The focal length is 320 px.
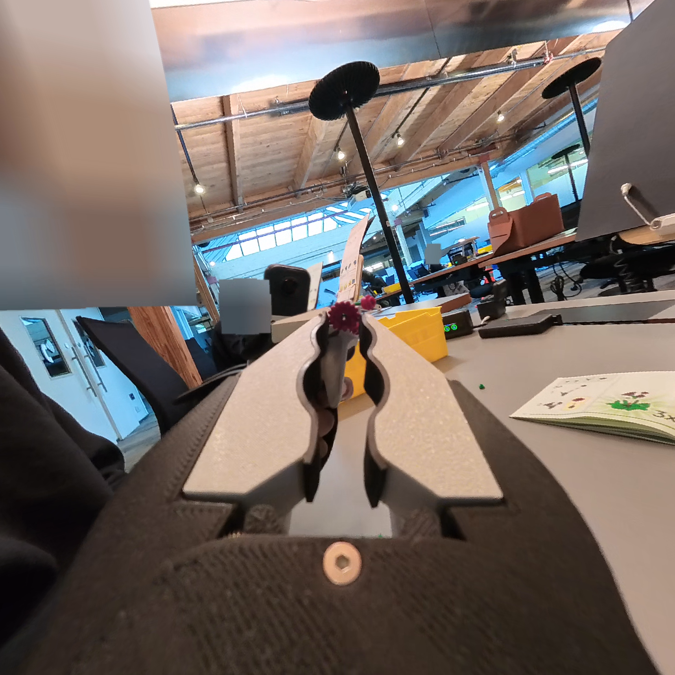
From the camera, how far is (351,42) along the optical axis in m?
2.351

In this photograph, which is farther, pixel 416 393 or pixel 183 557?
pixel 416 393

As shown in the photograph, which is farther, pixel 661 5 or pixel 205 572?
pixel 661 5

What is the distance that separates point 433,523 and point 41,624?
26.3cm

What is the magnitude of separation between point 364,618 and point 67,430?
403 millimetres

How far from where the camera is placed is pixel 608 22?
9.979ft

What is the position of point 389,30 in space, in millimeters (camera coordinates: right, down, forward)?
(401, -2305, 2419)

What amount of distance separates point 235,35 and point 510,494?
9.577 ft

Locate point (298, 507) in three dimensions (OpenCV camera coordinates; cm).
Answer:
(-3.9, 17.6, 32.5)

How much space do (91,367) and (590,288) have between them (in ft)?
21.102

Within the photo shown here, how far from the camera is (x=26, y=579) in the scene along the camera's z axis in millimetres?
198

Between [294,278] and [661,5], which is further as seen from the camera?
[661,5]

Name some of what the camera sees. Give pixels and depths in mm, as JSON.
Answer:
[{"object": "open instruction booklet", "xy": [620, 408], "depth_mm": 267}, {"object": "yellow bin", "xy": [416, 334], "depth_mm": 618}, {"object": "magenta flower", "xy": [343, 316], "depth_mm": 143}]

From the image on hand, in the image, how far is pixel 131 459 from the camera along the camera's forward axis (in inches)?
140.76

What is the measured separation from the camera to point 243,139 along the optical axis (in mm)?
4527

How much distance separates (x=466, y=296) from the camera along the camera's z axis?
102.2 centimetres

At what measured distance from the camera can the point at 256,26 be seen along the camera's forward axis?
6.980 ft

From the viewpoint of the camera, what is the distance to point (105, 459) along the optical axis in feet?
1.131
